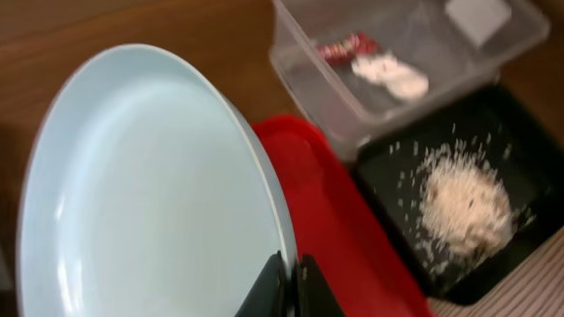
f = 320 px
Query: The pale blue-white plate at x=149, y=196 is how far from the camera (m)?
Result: 0.161 m
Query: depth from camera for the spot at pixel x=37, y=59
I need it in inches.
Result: 14.6 in
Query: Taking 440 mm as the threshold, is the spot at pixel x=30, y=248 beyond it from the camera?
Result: No
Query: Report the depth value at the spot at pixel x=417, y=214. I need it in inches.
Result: 14.1 in
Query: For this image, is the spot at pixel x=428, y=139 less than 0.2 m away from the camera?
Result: No
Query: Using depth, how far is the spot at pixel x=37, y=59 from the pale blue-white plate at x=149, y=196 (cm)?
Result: 32.7 cm
